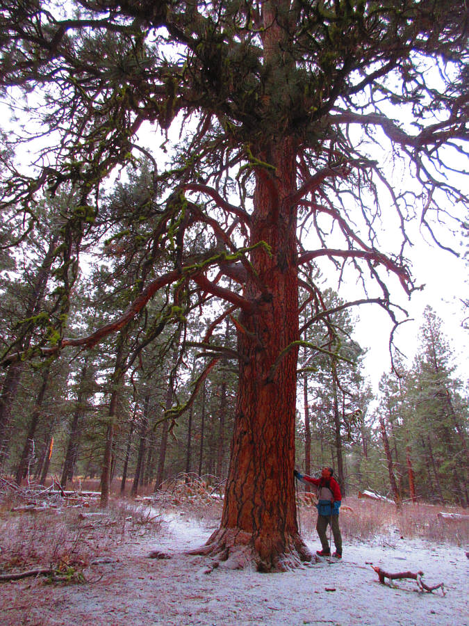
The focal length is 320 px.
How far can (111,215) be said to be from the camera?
491cm

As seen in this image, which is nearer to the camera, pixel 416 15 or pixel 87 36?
pixel 416 15

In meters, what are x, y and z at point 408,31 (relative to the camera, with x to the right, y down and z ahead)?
(1.79, -2.89, 3.30)

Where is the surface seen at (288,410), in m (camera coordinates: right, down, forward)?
(0.67, 1.23, 4.05)

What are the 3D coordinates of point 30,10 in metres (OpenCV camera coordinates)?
(-2.07, -3.07, 3.26)

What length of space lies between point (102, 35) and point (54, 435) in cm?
2343

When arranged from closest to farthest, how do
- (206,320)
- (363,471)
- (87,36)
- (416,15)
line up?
(416,15), (87,36), (206,320), (363,471)

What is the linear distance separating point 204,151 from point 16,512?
910 cm

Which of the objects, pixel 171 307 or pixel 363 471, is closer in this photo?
pixel 171 307

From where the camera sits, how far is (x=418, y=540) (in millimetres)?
6797

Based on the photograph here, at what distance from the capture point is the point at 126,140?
3.30m

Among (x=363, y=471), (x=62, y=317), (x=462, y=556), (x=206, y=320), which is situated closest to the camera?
(x=62, y=317)

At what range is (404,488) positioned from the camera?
99.2 ft

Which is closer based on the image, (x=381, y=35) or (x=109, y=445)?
(x=381, y=35)

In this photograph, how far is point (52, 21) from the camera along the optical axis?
3.52m

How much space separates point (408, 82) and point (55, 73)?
14.4 feet

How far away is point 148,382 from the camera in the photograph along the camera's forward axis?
63.9 feet

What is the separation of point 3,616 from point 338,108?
6850mm

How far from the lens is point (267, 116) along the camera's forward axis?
13.3ft

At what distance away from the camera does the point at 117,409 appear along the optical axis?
1215cm

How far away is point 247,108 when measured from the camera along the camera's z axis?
4.16 metres

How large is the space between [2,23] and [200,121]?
2.25m

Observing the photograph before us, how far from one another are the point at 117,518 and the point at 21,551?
3478 millimetres
